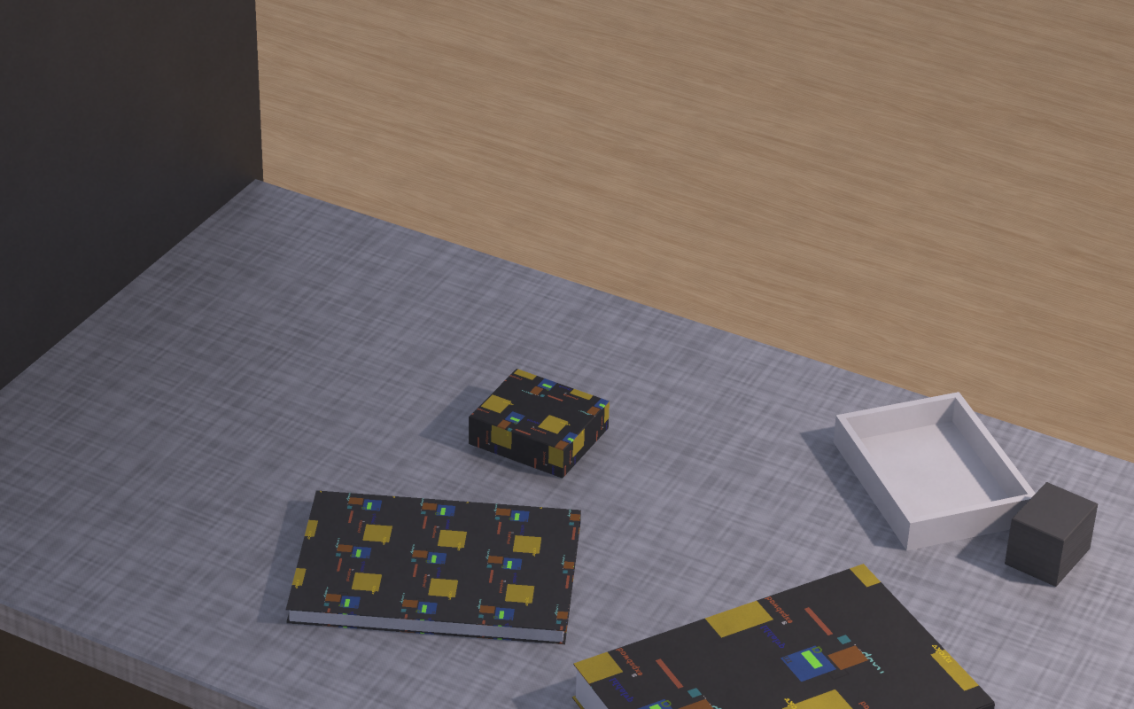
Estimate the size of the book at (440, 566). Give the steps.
Physical size ≈ 20.1 cm
Opposite edges: (300, 556), (574, 577)
Apparent size = √((574 - 300)² + (577 - 556)²) = 275 px
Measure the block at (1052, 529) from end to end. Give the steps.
Physical size ≈ 7.0 cm
Opposite edges: (1032, 576), (1069, 491)
Apparent size = √((1069 - 1032)² + (576 - 491)²) = 93 px
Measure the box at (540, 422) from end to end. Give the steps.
Physical size ≈ 9.2 cm
Opposite edges: (483, 402), (594, 442)
Apparent size = √((594 - 483)² + (442 - 402)²) = 118 px
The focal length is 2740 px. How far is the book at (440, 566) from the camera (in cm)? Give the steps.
Depth = focal length × physical size / apparent size = 2740 × 20.1 / 275 = 200.3 cm
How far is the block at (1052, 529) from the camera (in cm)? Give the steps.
Depth = focal length × physical size / apparent size = 2740 × 7.0 / 93 = 206.2 cm
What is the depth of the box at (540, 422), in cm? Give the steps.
Depth = focal length × physical size / apparent size = 2740 × 9.2 / 118 = 213.6 cm
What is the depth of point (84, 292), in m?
2.240
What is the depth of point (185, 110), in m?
2.296
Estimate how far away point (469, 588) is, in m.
1.972
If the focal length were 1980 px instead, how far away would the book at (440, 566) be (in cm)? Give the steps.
Depth = focal length × physical size / apparent size = 1980 × 20.1 / 275 = 144.7 cm
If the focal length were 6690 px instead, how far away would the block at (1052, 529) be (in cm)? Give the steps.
Depth = focal length × physical size / apparent size = 6690 × 7.0 / 93 = 503.5 cm
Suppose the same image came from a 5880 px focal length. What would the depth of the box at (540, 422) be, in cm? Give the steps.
Depth = focal length × physical size / apparent size = 5880 × 9.2 / 118 = 458.4 cm
